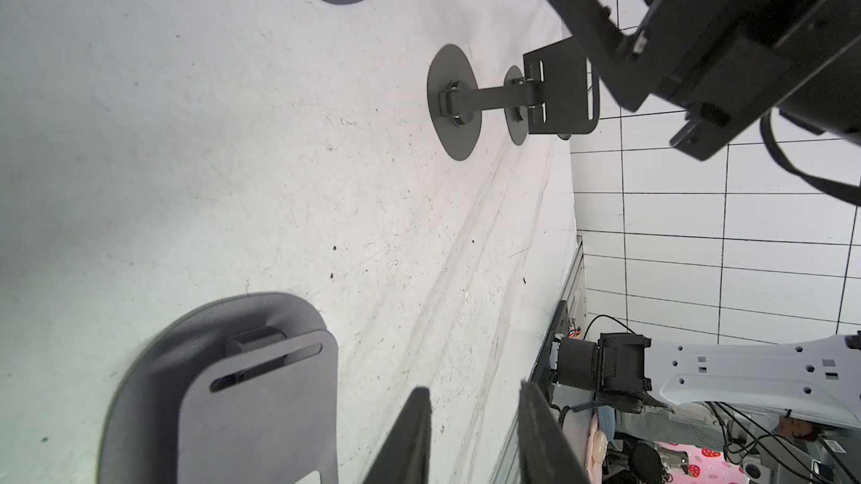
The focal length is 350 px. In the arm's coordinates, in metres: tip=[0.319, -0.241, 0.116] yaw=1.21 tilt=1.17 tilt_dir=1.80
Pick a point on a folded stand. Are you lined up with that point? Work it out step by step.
Folded stand: pixel (244, 400)
Spot straight below the gripper: (267, 350)
Gap right in the picture ≈ -0.009 m
Gap up in the picture ≈ -0.014 m
Picture right, in the arm's axes = (cos(yaw), sin(yaw)) = (cos(1.21), sin(1.21)) = (0.353, 0.936)
Picture up, in the arm's axes = (-sin(yaw), cos(yaw)) = (-0.936, 0.353)
Move = gap right × picture right + gap up × picture up = -0.009 × (0.353, 0.936) + (-0.014) × (-0.936, 0.353) = (0.010, -0.013) m
Goal = tip + move = (0.319, -0.241) + (0.010, -0.013) = (0.329, -0.254) m
Length of the move = √(0.010² + (-0.013)²) = 0.016 m
Lined up (within 0.02 m)? 0.016 < 0.02, so yes
